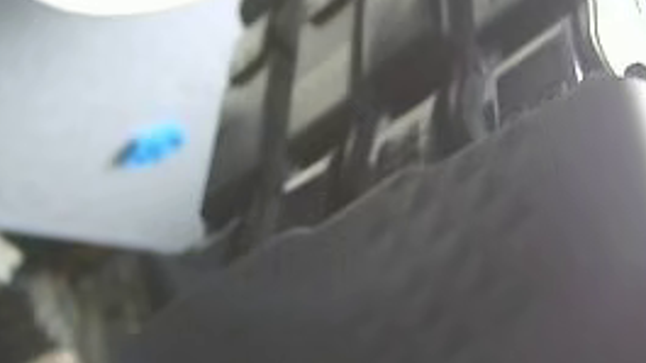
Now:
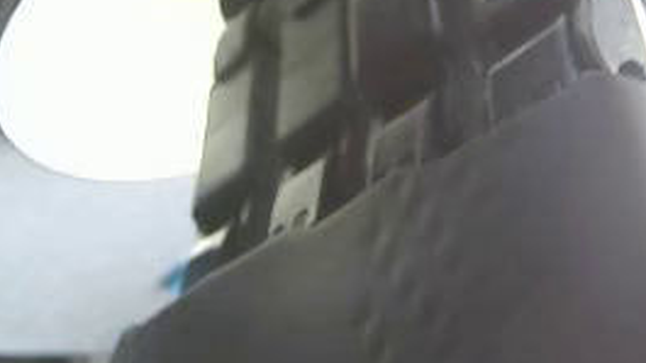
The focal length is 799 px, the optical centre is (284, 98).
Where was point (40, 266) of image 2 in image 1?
[8, 127]
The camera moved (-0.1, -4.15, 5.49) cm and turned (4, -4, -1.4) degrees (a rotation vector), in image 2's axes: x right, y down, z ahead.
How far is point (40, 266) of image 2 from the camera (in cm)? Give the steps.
Same point in image 1: (8, 127)
Lens distortion: small
Without the rotation = (8, 127) rotated by (-4, 4, 1.4) degrees = (67, 176)
Disparity in y = 176 − 266 = -90 px
Pixels from centre = 176 − 98 = 78 px
Depth = (focal length × move down − pixels from centre × move ahead) ÷ disparity = (799 × (-4.15) − 78 × 5.49) ÷ (-90) = (-3315.85 − 428.22) ÷ (-90) = -3744.07 ÷ (-90) = 41.6 cm
